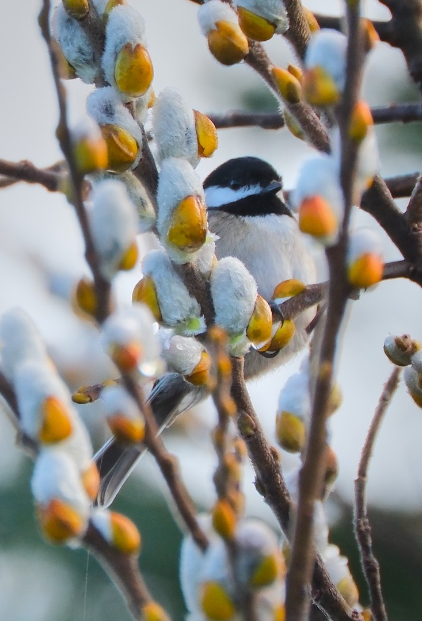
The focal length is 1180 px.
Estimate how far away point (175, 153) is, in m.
0.20
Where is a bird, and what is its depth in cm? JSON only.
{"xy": [268, 263], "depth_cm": 36.1}
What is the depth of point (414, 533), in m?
0.40
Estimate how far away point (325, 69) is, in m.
0.17
